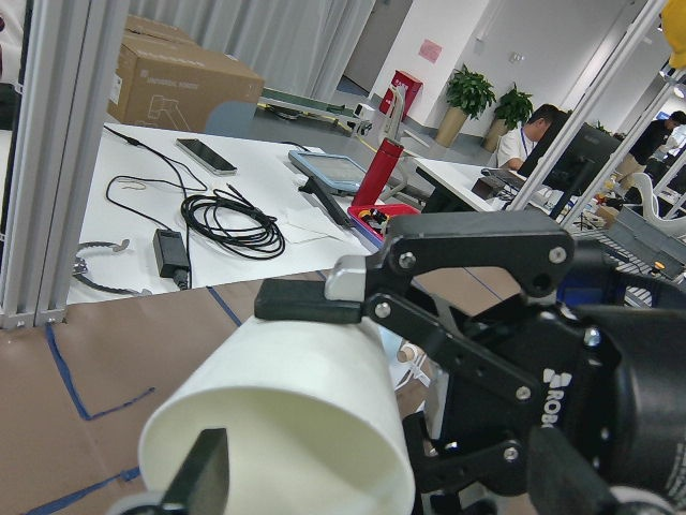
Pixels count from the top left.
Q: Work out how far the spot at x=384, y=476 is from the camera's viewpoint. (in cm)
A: 18.0 centimetres
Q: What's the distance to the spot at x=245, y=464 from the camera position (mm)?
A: 190 millimetres
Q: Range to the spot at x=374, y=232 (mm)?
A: 1319 millimetres
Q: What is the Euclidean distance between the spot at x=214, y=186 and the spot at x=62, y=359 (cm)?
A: 70.9 centimetres
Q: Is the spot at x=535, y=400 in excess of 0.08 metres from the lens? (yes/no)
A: yes
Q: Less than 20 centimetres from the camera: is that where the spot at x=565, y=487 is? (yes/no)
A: yes
